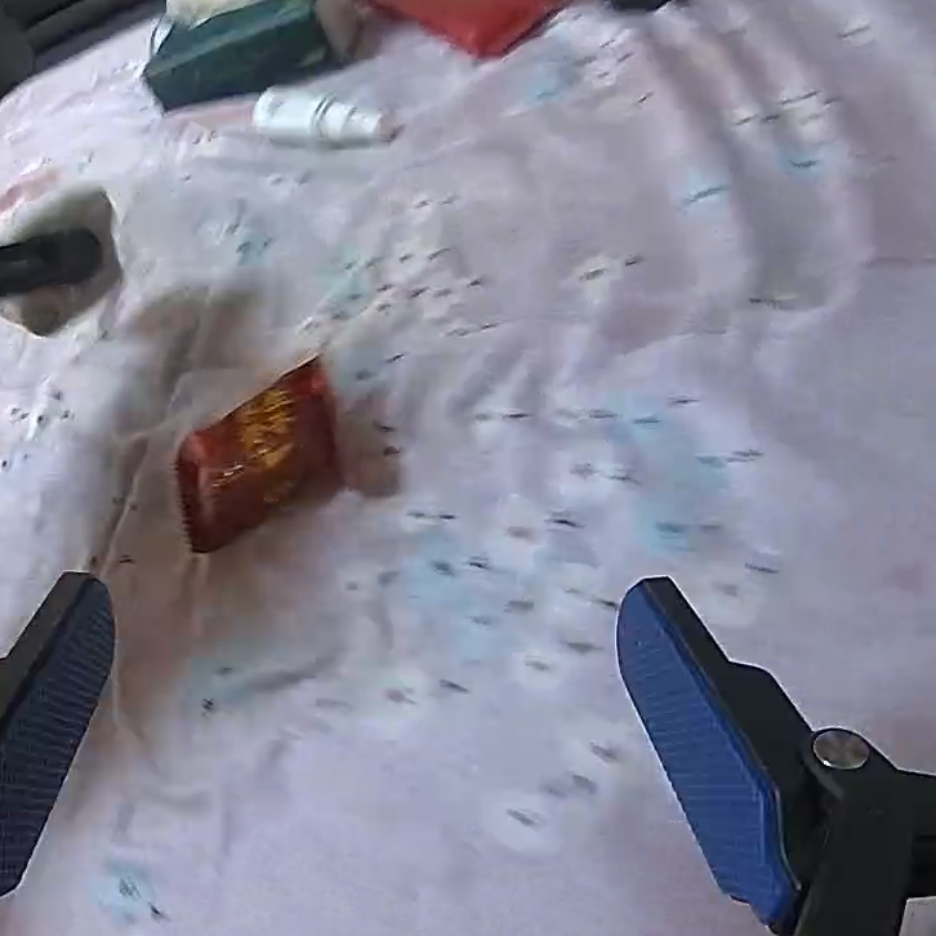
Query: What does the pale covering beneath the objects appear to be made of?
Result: It appears to be made of fabric.
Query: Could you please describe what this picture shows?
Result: A gripper with two blue-padded fingers is positioned over a pale, patterned cloth on which a shiny red packet with yellow markings lies, with a white cylindrical item, a dark green object and other items farther back.
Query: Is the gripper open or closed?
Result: The gripper is open.
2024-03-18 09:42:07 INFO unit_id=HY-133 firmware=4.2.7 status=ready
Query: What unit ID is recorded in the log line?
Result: HY-133
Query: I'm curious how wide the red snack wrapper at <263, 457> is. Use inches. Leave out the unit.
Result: 1.6
